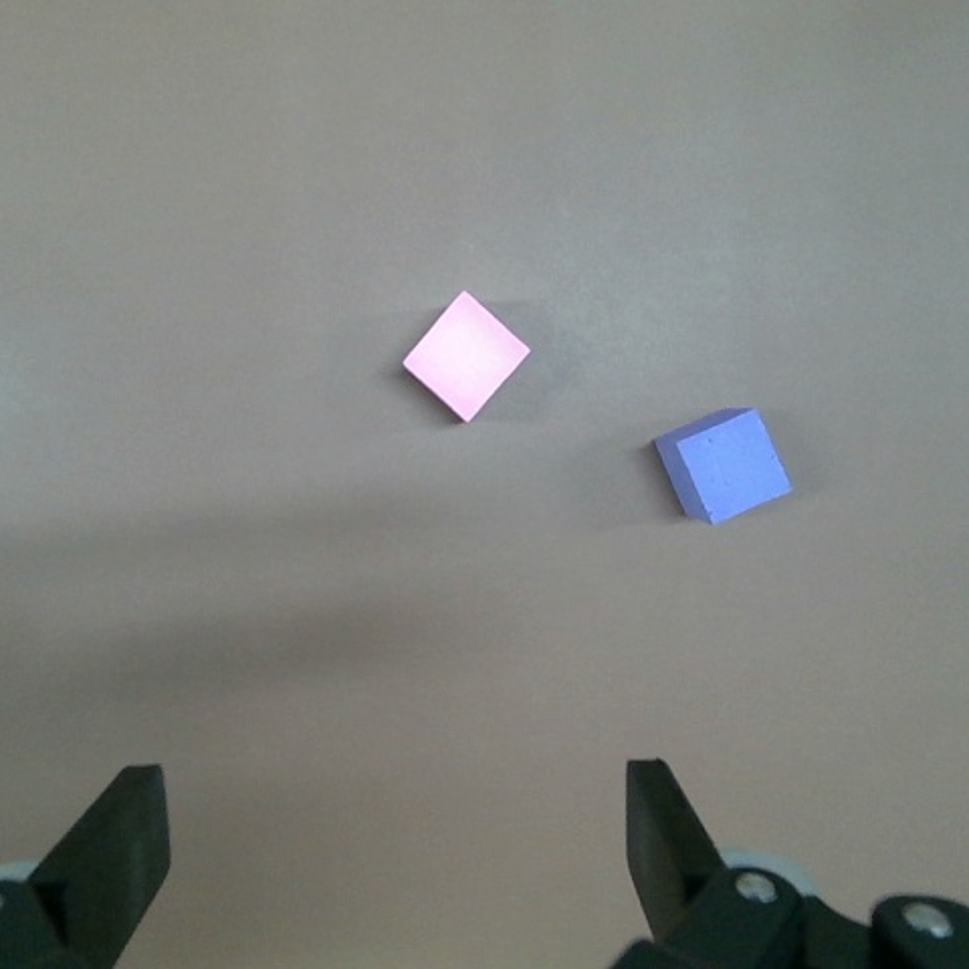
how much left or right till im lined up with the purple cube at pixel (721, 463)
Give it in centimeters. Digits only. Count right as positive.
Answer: 19.3
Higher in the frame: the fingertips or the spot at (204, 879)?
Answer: The fingertips.
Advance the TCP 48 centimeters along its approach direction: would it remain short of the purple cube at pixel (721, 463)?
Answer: No.
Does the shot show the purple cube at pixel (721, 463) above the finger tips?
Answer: Yes.
